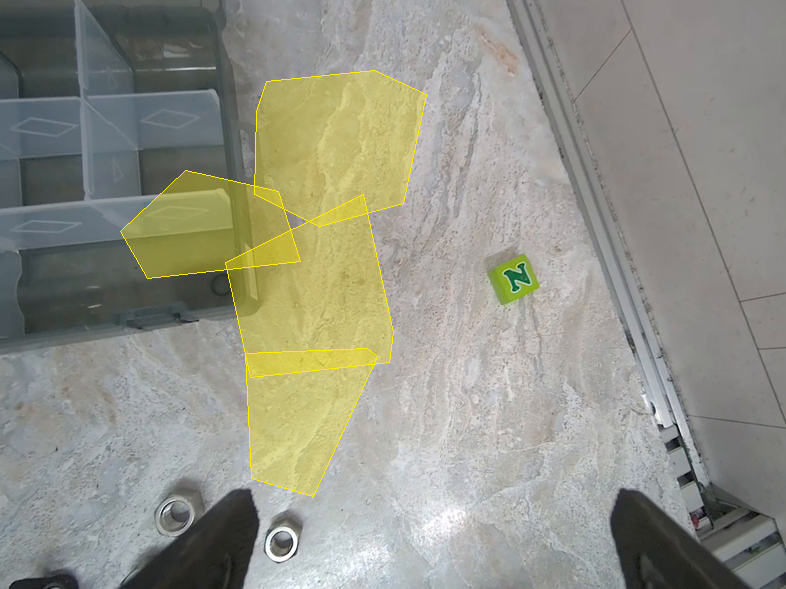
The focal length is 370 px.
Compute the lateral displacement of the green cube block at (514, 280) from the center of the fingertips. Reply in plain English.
6.9 cm right, roughly.
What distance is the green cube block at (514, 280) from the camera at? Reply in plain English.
It's about 29.4 cm away.
